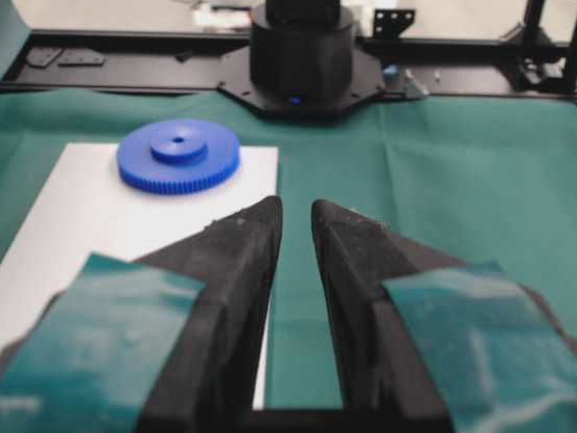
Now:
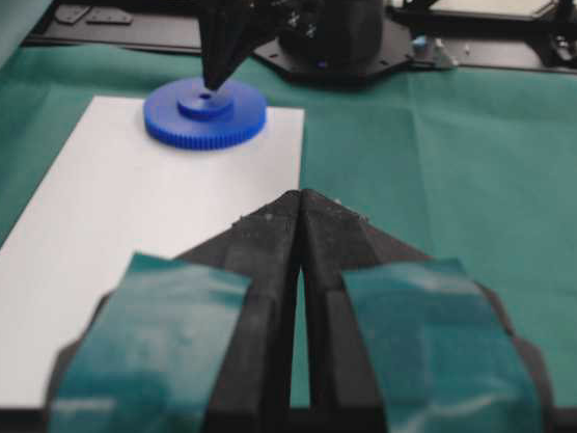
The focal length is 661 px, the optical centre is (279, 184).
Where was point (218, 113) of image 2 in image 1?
[192, 156]
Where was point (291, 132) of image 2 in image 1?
[265, 172]
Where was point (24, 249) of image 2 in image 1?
[0, 308]
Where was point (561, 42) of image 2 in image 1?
[530, 64]
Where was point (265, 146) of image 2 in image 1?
[240, 188]
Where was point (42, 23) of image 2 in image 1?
[13, 68]
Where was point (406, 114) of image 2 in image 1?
[379, 147]
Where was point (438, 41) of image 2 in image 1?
[408, 71]
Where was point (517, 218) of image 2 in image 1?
[491, 250]
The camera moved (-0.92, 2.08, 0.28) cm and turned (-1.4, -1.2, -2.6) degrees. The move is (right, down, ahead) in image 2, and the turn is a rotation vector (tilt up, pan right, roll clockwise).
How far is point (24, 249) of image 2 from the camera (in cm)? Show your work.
In image 1: (0, 308)
Lens distortion: small
Without the rotation = (0, 308) rotated by (1.4, 1.2, 2.6) degrees = (12, 278)
Shift in y = 278 - 249 = 29 px
Pixels from centre = 278 - 184 = 94 px
Depth = (focal length · move down - pixels from centre · move ahead) / shift = (661 · 2.08 - 94 · 0.28) / 29 = (1374.88 - 26.32) / 29 = 1348.56 / 29 = 46.5 cm
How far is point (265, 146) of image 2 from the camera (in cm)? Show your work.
In image 1: (240, 188)
Lens distortion: small
Without the rotation = (240, 188) rotated by (1.4, 1.2, 2.6) degrees = (254, 170)
Shift in y = 170 - 146 = 24 px
Pixels from centre = 170 - 184 = -14 px
Depth = (focal length · move down - pixels from centre · move ahead) / shift = (661 · 2.08 - (-14) · 0.28) / 24 = (1374.88 - (-3.92)) / 24 = 1378.8 / 24 = 57.4 cm
